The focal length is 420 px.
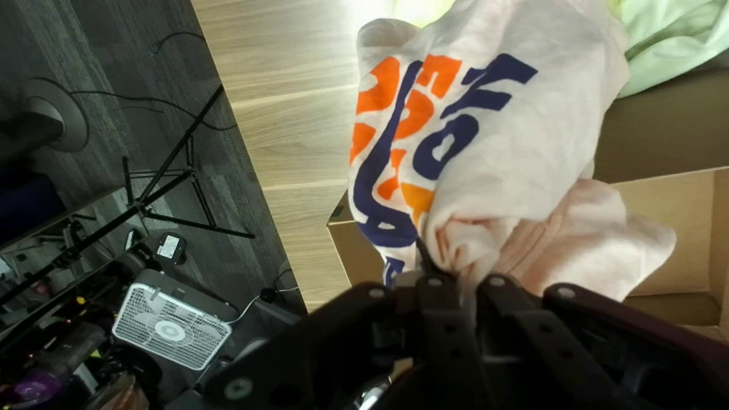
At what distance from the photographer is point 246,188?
5.697ft

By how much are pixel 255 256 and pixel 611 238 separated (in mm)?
1873

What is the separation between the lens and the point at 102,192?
196.5 centimetres

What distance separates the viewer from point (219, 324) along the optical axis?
6.751ft

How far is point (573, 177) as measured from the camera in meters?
0.155

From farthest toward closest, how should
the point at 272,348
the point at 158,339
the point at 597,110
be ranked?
the point at 158,339
the point at 597,110
the point at 272,348

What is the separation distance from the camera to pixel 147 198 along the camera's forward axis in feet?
4.838

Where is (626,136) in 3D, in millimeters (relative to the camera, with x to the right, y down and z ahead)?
(270, -74, 434)

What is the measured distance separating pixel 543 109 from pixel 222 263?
2.017 m

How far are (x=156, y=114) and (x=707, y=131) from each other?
1.756 meters

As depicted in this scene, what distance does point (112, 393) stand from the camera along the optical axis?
240.8cm

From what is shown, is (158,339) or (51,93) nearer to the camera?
(51,93)

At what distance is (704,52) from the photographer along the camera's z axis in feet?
1.619

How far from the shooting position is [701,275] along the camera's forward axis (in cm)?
64.6

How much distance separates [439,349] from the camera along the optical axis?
8.9cm

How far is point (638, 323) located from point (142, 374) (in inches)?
117.53

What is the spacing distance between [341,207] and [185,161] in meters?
1.396

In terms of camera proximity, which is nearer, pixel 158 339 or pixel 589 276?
pixel 589 276

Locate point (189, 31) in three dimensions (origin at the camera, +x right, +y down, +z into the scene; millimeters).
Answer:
(-620, -615, 1461)

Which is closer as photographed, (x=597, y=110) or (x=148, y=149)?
(x=597, y=110)

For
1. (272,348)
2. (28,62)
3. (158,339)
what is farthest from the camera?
(158,339)

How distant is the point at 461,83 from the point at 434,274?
0.079 m

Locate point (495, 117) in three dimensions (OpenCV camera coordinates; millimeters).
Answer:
(45, -32, 148)
